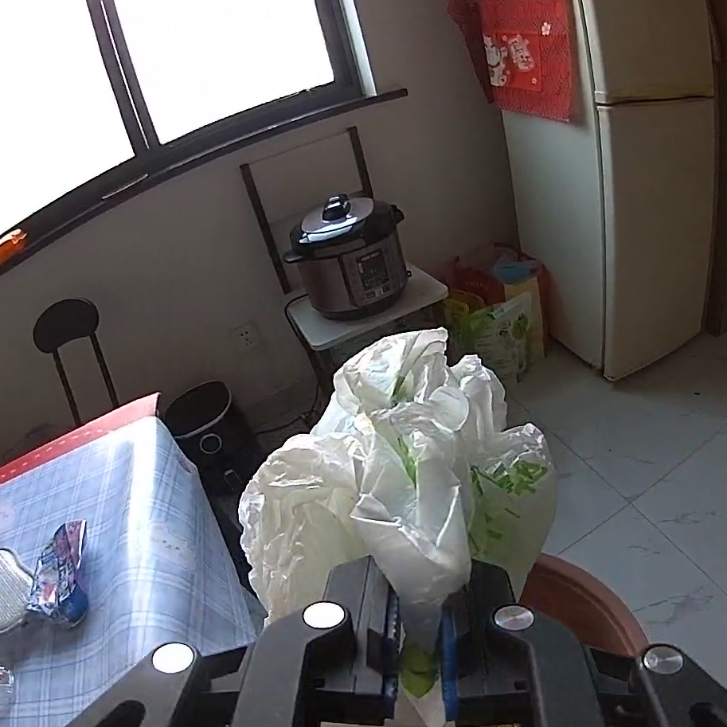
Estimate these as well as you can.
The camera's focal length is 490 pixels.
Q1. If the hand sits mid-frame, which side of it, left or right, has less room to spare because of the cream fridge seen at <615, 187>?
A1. right

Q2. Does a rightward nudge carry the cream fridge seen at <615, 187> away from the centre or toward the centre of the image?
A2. away from the centre

